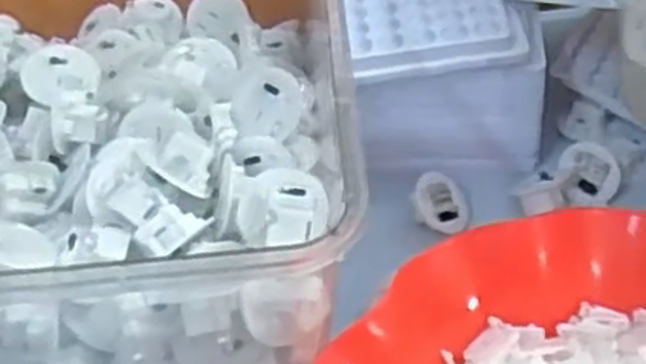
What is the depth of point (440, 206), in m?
0.473
